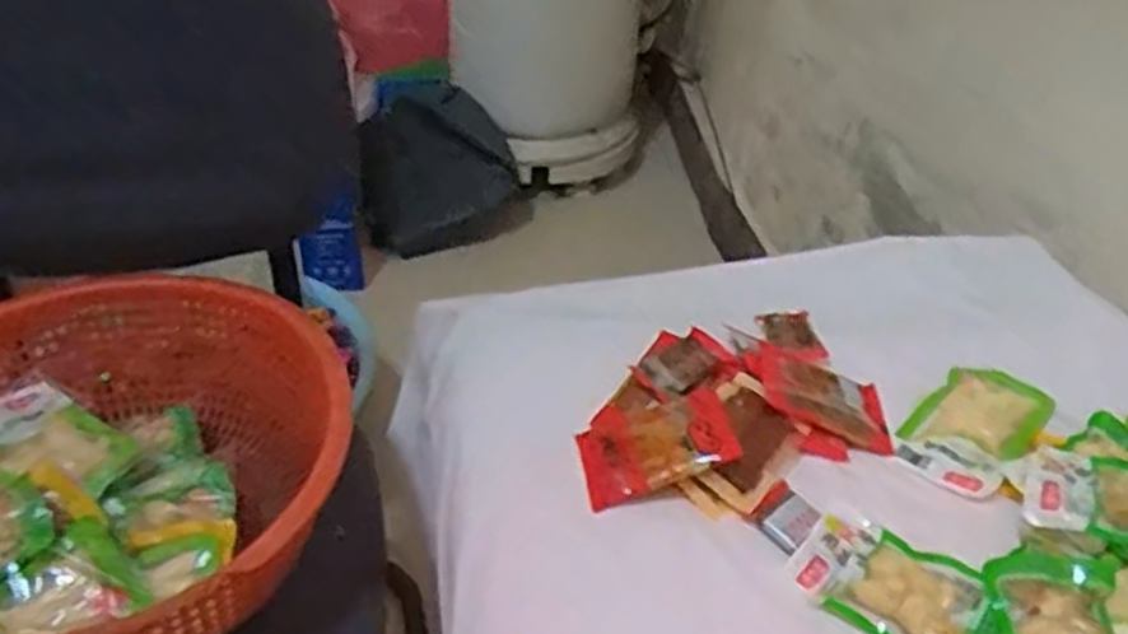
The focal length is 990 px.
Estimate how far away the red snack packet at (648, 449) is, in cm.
69.6
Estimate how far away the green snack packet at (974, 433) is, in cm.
74.8
